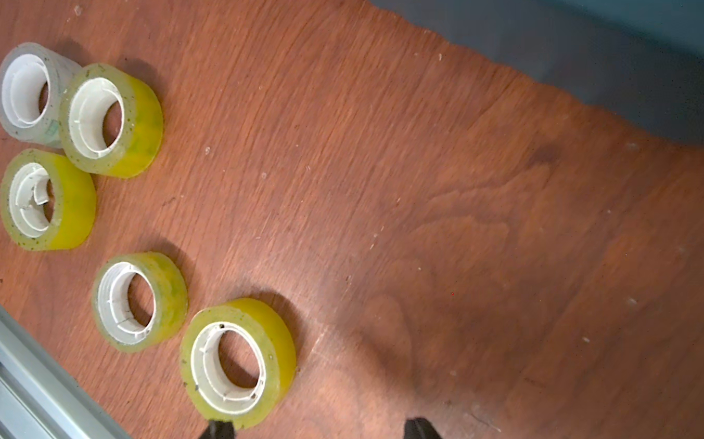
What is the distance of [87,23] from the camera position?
18.3cm

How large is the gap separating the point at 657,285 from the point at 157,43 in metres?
0.227

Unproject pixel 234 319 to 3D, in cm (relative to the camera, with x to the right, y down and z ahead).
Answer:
(-4.8, 3.8, 13.6)

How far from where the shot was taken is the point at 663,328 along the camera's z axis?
0.396 ft

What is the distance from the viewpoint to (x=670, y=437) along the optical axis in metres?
0.119

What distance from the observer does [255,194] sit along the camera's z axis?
156mm

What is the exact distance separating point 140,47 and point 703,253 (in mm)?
242

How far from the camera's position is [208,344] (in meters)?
0.145

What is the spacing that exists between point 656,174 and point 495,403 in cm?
9.0

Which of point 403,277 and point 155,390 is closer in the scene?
point 403,277

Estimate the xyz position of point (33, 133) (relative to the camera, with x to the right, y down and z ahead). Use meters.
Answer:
(-0.159, -0.040, 0.166)

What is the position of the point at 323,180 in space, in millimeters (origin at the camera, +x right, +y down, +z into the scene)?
(-13, -15, 149)

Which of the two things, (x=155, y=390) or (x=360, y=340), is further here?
(x=155, y=390)

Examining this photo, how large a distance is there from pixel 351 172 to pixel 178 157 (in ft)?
0.285

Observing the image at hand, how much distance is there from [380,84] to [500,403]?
0.403ft

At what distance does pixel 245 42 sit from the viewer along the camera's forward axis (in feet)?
0.525

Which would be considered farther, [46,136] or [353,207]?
[46,136]

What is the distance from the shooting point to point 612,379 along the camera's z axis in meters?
0.123

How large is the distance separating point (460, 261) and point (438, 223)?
0.016 m

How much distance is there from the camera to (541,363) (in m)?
0.128

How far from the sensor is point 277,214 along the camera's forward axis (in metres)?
0.153
